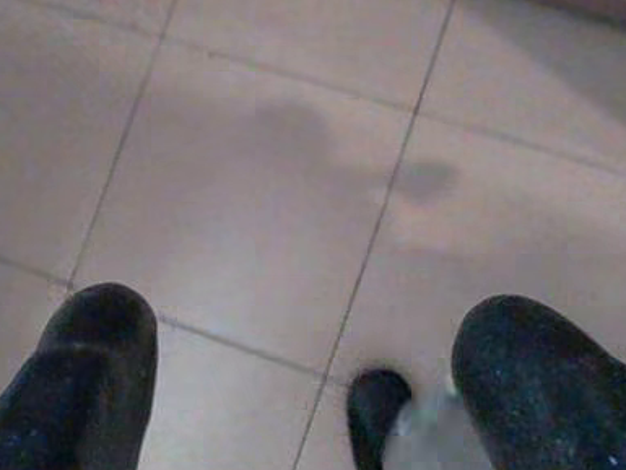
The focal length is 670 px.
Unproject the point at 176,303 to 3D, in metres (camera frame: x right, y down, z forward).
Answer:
(-0.141, 0.070, 0.668)

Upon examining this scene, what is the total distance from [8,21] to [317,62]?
1.150 ft

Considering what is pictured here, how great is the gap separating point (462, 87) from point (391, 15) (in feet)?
0.34

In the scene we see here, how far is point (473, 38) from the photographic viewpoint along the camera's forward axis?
0.69 metres

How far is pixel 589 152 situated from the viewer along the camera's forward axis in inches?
26.17

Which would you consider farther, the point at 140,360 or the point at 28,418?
the point at 140,360

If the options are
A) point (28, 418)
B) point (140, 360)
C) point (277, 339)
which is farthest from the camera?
point (277, 339)

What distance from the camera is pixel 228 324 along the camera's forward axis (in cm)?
66.2

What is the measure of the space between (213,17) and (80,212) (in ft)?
0.82

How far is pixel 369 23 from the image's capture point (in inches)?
27.23

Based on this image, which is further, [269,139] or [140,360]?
[269,139]

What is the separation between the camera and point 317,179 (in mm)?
673

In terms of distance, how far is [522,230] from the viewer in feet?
2.17

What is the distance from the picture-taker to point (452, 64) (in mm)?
687

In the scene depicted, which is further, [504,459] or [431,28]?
[431,28]

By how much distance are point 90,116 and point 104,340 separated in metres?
0.67

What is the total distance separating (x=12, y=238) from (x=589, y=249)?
588mm

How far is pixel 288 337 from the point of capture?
0.66 m

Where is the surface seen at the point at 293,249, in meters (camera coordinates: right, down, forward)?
(-0.021, 0.015, 0.670)

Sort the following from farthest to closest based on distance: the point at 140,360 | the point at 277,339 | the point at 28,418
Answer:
the point at 277,339 → the point at 140,360 → the point at 28,418

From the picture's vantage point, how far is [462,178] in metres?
0.67

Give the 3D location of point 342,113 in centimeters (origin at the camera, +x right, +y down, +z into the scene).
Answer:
(2.8, -12.3, 68.3)
